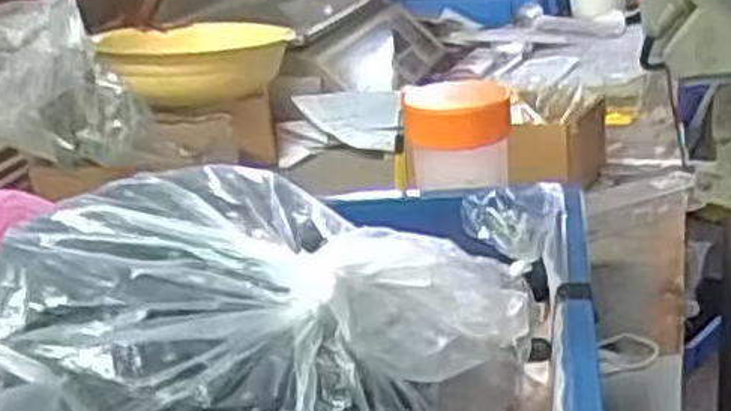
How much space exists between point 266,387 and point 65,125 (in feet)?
1.553

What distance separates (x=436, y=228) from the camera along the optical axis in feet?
1.967

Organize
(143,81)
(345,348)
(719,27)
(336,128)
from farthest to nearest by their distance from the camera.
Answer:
(336,128) → (143,81) → (719,27) → (345,348)

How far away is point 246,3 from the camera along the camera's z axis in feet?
4.439

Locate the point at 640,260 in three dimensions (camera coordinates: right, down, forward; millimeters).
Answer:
(195, 39, 664)

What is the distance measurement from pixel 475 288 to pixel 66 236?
0.584 ft

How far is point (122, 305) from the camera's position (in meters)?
0.389

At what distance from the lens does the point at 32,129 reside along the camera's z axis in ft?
2.468

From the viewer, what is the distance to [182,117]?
2.852 ft

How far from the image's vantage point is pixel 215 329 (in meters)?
0.384

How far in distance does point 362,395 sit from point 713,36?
0.327 meters

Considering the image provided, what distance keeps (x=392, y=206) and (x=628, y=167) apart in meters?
0.293

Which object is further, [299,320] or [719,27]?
[719,27]

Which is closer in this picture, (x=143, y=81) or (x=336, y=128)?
(x=143, y=81)

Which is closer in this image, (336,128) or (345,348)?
(345,348)

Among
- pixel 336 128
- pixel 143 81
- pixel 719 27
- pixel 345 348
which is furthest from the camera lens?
pixel 336 128

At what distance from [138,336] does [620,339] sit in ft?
0.988

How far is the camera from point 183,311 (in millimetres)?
393

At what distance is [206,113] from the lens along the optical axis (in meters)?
0.894

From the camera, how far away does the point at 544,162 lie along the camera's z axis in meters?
0.768

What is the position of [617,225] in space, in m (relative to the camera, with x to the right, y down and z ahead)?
(0.189, 0.015, 0.702)

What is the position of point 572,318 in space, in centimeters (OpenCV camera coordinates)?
(9.7, 5.3, 44.0)

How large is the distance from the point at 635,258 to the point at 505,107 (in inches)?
6.13
